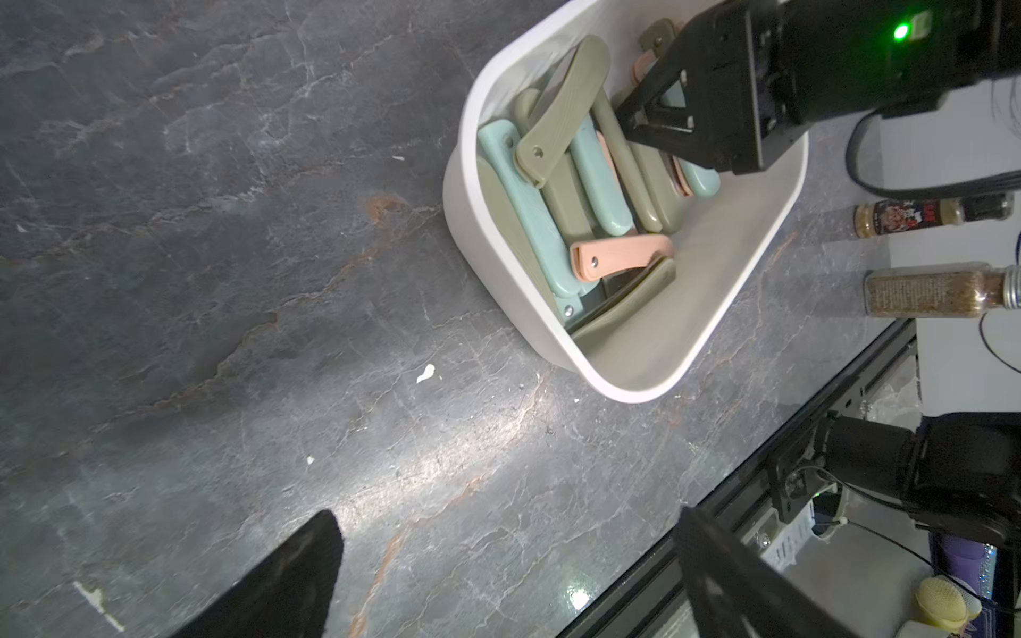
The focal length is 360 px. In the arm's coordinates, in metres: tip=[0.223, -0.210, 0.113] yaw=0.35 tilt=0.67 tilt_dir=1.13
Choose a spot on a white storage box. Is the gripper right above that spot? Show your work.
White storage box: pixel (714, 258)
Where the gripper would land: (408, 422)
Offset right in the picture ≈ 0.190 m
Offset up in the picture ≈ 0.088 m
Picture right, in the arm's axes = (cos(yaw), sin(yaw)) = (cos(0.35), sin(0.35)) = (0.939, 0.343)
Picture up, in the arm's axes = (-sin(yaw), cos(yaw)) = (-0.343, 0.939)
Move = offset right × picture right + offset up × picture up = 0.190 × (0.939, 0.343) + 0.088 × (-0.343, 0.939) = (0.148, 0.148) m
Goal = tip + move = (0.223, -0.210) + (0.148, 0.148) = (0.371, -0.062) m
Distance to move = √(0.148² + 0.148²) = 0.209 m
Lined up (within 0.02 m)? 0.209 ≥ 0.02, so no
